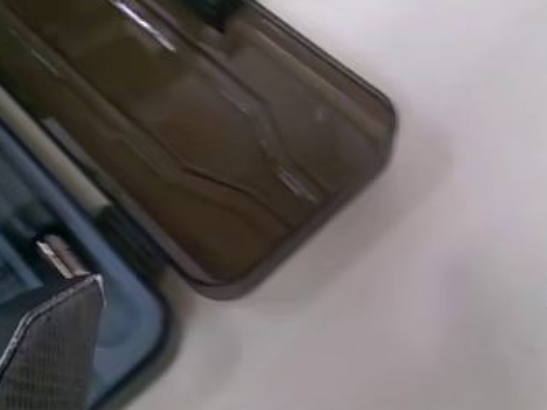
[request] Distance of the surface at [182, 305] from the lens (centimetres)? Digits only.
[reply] 18
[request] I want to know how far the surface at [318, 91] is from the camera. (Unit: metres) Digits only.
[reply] 0.20
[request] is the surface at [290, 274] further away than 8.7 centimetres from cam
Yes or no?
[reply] Yes
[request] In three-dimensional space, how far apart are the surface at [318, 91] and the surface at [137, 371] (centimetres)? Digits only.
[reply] 10
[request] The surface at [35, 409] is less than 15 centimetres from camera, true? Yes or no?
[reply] Yes
